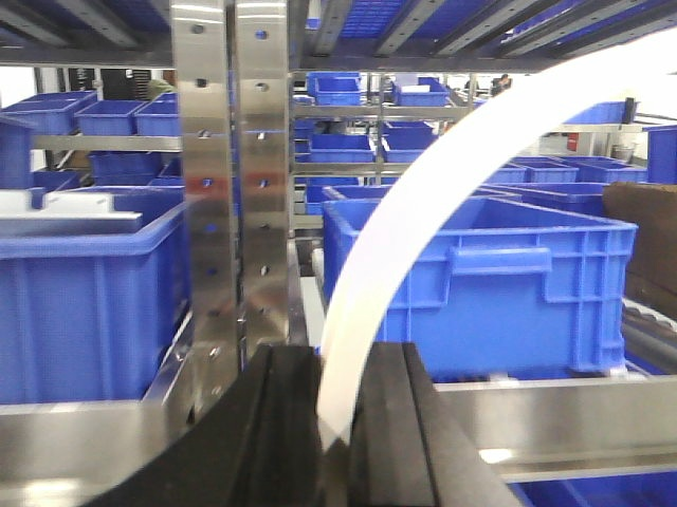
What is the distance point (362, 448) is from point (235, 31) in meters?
0.522

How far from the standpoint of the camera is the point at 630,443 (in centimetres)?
52.2

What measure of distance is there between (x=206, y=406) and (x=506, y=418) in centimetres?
33.8

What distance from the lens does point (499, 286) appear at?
54.7 centimetres

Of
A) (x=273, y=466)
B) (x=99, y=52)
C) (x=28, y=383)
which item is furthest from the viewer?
(x=99, y=52)

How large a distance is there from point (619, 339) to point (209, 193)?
46.5cm

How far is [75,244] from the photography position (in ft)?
1.439

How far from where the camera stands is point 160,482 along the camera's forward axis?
0.069m

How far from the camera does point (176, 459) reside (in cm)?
7.4

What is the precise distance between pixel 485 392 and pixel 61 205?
45.2cm

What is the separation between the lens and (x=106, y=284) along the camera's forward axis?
0.460m

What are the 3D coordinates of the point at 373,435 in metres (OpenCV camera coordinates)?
(0.007, 0.032, 0.082)

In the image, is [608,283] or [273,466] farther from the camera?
[608,283]

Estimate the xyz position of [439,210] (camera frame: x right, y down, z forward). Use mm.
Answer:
(20, -3, 94)

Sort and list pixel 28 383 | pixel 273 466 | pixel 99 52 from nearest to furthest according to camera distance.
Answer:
pixel 273 466, pixel 28 383, pixel 99 52

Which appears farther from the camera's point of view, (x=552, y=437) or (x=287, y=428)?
(x=552, y=437)

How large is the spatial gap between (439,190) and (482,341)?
0.501 m

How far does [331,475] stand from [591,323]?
0.562 metres

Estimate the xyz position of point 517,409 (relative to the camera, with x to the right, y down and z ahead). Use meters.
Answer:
(0.187, 0.176, 0.514)

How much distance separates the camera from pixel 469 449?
0.255 ft

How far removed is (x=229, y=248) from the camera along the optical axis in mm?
541

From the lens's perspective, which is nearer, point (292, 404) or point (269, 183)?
point (292, 404)

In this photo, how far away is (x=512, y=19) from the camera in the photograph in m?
1.036
